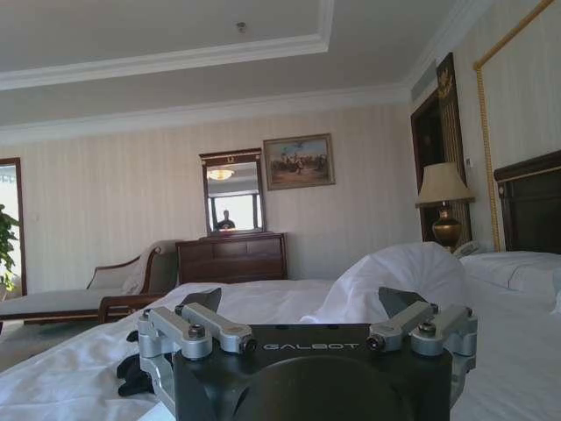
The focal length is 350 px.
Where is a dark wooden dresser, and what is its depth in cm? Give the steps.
Pixel: (246, 258)
Edge pixels: (178, 263), (285, 255)
Apparent size = √((285 − 178)² + (263 − 255)²) = 107 px
True size ≈ 112.7 cm
Distance from the camera = focal length × true size ÷ apparent size = 350 × 112.7 ÷ 107 = 368.6 cm
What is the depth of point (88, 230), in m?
4.182
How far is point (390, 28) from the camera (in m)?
2.843
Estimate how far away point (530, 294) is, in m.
1.358
